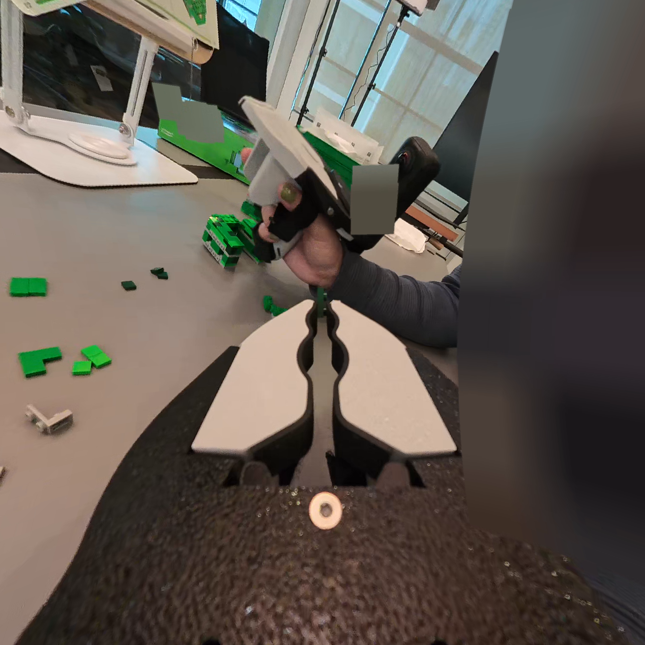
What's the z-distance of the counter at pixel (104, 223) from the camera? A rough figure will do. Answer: 0.27 meters
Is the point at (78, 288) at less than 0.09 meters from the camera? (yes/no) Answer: No
